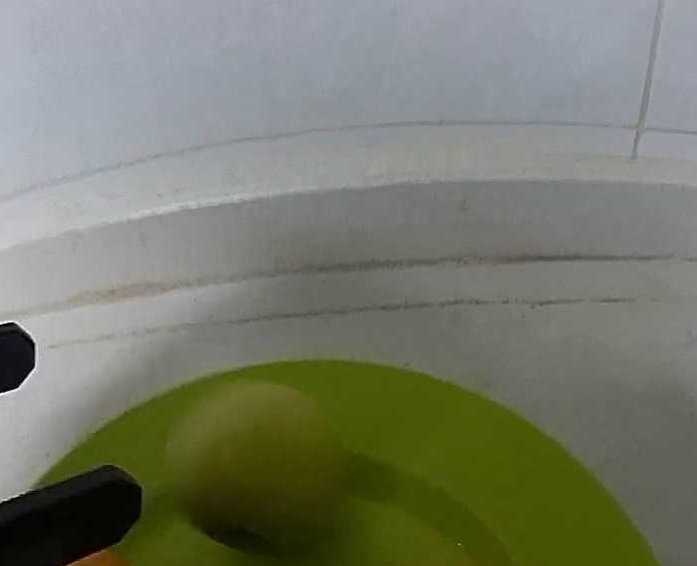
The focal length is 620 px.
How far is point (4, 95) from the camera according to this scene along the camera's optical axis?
0.810 feet

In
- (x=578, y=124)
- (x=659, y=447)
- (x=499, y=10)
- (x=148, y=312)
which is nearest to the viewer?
(x=659, y=447)

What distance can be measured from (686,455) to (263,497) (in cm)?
14.7

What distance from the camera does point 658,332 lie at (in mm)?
238

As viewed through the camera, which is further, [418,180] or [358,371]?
[418,180]

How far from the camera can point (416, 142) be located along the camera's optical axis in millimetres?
264

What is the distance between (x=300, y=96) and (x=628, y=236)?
0.160 meters

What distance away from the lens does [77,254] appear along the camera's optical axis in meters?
0.286

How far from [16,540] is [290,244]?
0.201 m

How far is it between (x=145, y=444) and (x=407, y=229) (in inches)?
5.68

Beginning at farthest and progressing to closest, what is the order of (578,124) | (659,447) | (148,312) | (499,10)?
1. (148,312)
2. (578,124)
3. (499,10)
4. (659,447)

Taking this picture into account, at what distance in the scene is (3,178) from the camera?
0.898ft

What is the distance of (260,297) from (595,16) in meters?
0.189

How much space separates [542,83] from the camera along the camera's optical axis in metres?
0.245

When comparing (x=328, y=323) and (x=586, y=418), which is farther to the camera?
(x=328, y=323)

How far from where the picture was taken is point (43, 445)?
0.234m

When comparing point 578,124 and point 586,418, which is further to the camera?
point 578,124

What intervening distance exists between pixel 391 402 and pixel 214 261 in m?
0.129

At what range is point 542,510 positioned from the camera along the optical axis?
162 millimetres

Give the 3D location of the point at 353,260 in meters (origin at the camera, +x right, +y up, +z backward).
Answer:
(0.002, 0.010, -0.287)

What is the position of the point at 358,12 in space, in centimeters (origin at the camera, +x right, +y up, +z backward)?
(0.0, 10.9, -23.1)

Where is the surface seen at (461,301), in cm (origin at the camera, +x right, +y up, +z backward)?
(4.8, -0.7, -26.4)

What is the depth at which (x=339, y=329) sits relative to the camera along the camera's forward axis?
0.853 feet
